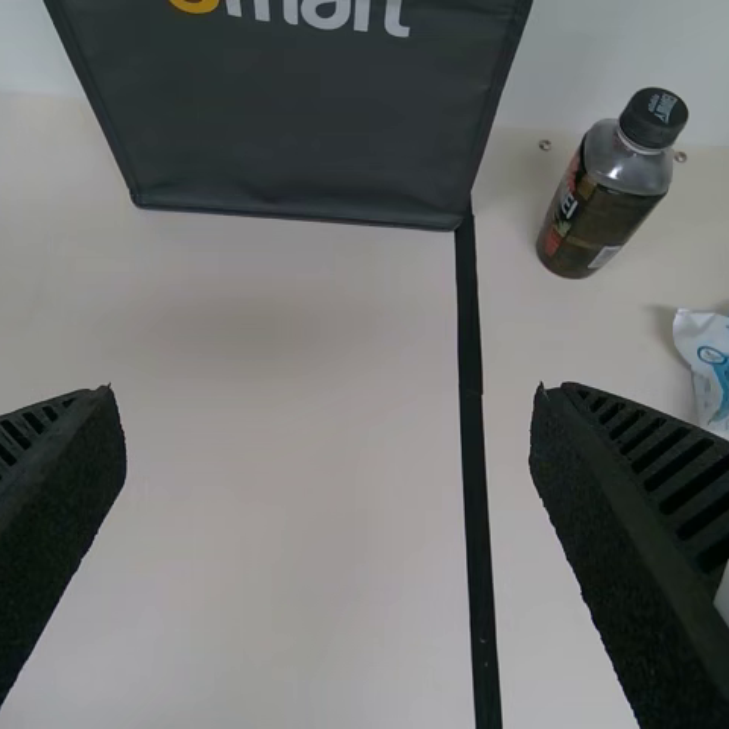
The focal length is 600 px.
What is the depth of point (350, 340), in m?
0.486
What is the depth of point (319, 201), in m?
0.518
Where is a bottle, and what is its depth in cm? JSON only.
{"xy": [620, 170], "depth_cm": 41.5}
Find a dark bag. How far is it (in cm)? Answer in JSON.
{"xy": [324, 110], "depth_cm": 42.9}
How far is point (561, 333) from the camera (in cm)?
50.3
